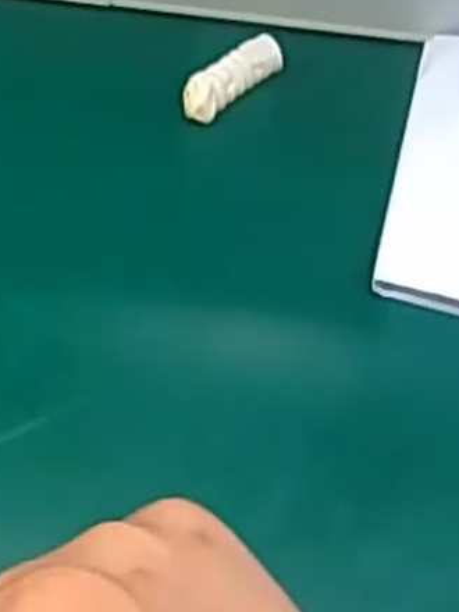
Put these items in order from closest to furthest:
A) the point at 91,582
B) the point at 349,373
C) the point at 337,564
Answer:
the point at 91,582, the point at 337,564, the point at 349,373

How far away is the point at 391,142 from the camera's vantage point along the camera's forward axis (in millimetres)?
489

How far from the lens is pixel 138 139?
48.1 centimetres

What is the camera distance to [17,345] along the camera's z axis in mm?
428

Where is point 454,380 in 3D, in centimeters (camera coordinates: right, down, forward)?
(8.9, 2.9, 43.9)

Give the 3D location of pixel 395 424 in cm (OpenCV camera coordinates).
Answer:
(6.4, 4.5, 42.8)

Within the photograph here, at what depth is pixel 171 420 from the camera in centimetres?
42.0

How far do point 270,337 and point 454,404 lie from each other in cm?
7.6

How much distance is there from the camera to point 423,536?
16.03 inches

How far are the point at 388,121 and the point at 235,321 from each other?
0.129 meters

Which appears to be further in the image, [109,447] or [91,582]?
[109,447]

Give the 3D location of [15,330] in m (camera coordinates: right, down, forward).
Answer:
(-0.086, 0.009, 0.432)

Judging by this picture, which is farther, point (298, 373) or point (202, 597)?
point (298, 373)

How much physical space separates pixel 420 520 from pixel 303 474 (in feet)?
0.148

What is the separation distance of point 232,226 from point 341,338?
0.069 meters

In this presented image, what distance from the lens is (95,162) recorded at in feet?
1.549

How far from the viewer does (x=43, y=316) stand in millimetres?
435

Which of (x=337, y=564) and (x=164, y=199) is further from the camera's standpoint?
(x=164, y=199)

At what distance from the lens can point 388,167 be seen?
0.482m

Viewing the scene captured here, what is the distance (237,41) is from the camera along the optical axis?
1.690 feet

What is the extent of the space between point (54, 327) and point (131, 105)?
0.120 m

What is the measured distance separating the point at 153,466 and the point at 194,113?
0.558 ft

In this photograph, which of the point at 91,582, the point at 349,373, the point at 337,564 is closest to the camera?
the point at 91,582
